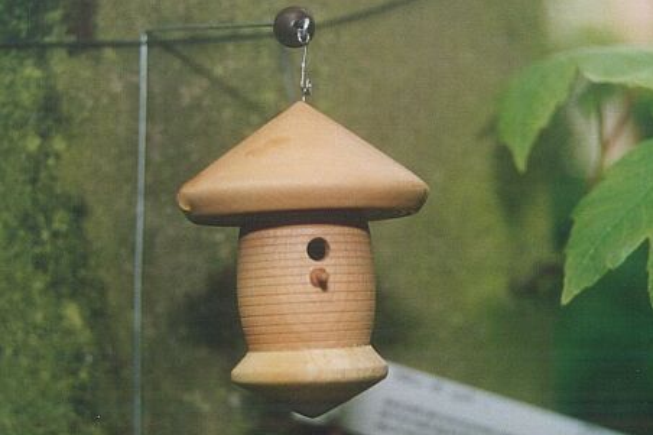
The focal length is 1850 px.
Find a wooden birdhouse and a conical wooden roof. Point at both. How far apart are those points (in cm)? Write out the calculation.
Wooden birdhouse: pixel (305, 252), depth ≈ 44.2 cm
Conical wooden roof: pixel (299, 174), depth ≈ 42.7 cm
Offset in the image plane ≈ 1.8 cm
Depth offset = 44.2 − 42.7 = 1.5 cm
Straight-line distance = √(offset in the image plane² + depth offset²) = √(1.8² + 1.5²) = 2.3 cm
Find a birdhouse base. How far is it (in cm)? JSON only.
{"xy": [311, 376], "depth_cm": 43.1}
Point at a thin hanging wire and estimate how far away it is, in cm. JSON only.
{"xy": [139, 249], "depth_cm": 54.8}
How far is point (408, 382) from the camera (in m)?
0.55
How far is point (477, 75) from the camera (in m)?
0.56
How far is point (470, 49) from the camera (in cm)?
55.6
